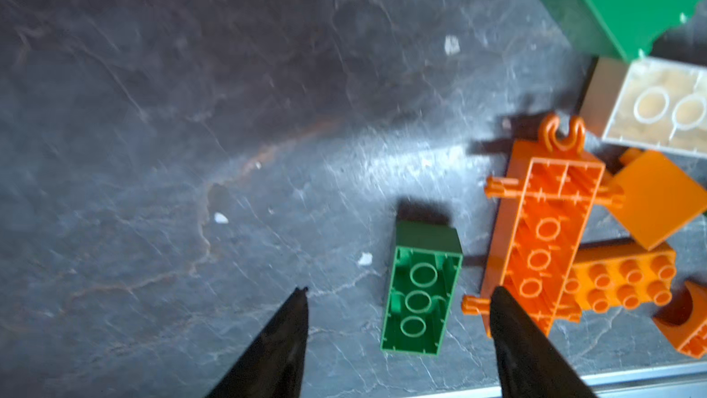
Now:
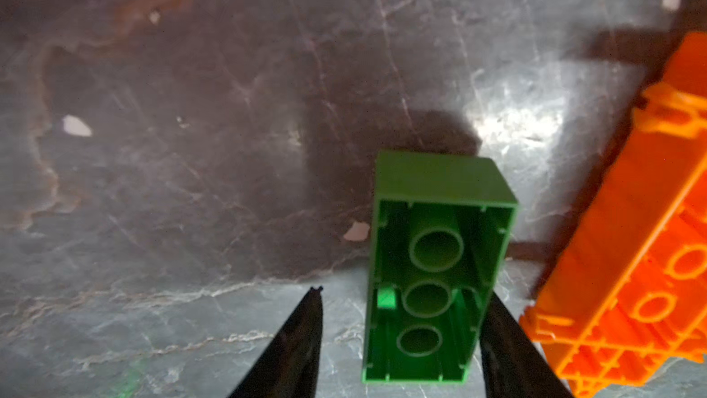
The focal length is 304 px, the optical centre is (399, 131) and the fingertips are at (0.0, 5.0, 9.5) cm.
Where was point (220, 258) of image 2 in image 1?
[291, 281]
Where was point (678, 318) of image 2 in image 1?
[548, 293]
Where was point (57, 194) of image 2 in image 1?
[209, 253]
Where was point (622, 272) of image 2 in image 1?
[502, 269]
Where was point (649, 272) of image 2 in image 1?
[522, 267]
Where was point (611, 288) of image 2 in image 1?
[500, 278]
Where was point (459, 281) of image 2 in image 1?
[436, 293]
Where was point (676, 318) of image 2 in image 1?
[547, 293]
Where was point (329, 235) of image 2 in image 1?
[350, 262]
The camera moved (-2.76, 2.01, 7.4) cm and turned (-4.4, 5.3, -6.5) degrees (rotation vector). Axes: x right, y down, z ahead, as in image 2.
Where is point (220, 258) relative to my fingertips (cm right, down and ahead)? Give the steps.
Match in image 1: (291, 281)
Lens distortion: small
Without the rotation = (291, 281) rotated by (4.4, -5.3, 6.5) degrees = (247, 244)
Shift in x = 247 − 220 = 27 px
Pixels from centre = 247 − 399 = -152 px
Depth = (focal length × move right − pixels from centre × move ahead) ÷ shift = (304 × (-2.76) − (-152) × 7.4) ÷ 27 = (-839.04 − (-1124.8)) ÷ 27 = 285.76 ÷ 27 = 10.6 cm
Right of the camera ≈ -6.2 cm
Down from the camera ≈ 4.2 cm
From the fingertips = (right, down, depth) − fingertips = (-6.2, 4.2, 10.6) − (0.0, 5.0, 9.5) = (-6.2, -0.8, 1.1) cm
Would closing now pinch that exact spot? no
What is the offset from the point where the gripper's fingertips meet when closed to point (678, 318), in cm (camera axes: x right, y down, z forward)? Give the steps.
Match in image 1: (548, 293)
Lens distortion: small
Without the rotation = (548, 293) rotated by (4.4, -5.3, 6.5) degrees = (493, 272)
Shift in x = 493 − 678 = -185 px
Pixels from centre = 493 − 399 = 94 px
Depth = (focal length × move right − pixels from centre × move ahead) ÷ shift = (304 × (-2.76) − 94 × 7.4) ÷ (-185) = (-839.04 − 695.6) ÷ (-185) = -1534.64 ÷ (-185) = 8.3 cm
Right of the camera ≈ 7.7 cm
Down from the camera ≈ 4.8 cm
From the fingertips = (right, down, depth) − fingertips = (7.7, 4.8, 8.3) − (0.0, 5.0, 9.5) = (7.7, -0.2, -1.2) cm
Would closing now pinch that exact spot? no
